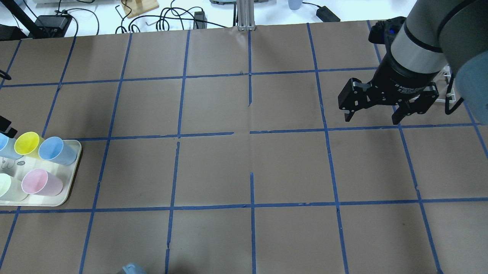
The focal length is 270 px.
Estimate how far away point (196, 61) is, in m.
1.022
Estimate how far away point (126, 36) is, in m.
1.096
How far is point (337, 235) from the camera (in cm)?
74.1
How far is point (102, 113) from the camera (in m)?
0.946
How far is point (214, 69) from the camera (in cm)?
99.7
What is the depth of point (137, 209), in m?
0.798
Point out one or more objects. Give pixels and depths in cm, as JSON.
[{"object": "black power adapter", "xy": [46, 26], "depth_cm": 122.6}, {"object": "aluminium frame post", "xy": [246, 8], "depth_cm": 97.4}, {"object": "blue cup on bench", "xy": [294, 5], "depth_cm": 119.0}, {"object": "wooden mug stand", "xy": [137, 7], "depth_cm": 125.9}]
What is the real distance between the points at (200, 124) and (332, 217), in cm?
50.6
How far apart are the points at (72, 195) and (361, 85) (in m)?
0.871
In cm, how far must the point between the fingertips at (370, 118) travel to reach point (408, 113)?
6.7
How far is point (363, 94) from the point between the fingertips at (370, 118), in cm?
7.4
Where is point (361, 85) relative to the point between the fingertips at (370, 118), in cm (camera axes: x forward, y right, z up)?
-8.5, -5.4, 4.9
